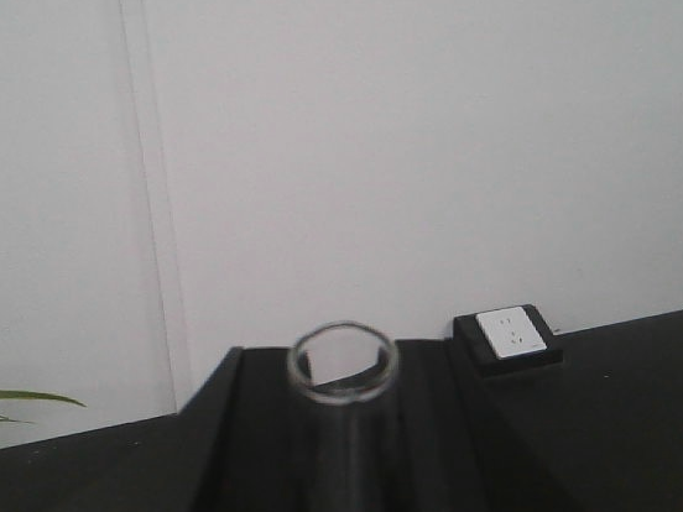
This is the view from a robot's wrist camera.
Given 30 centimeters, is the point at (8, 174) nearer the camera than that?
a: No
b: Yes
a
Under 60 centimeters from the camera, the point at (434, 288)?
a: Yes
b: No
b
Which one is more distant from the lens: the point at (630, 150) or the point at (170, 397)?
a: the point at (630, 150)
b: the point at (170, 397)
a
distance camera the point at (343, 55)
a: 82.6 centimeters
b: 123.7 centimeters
a
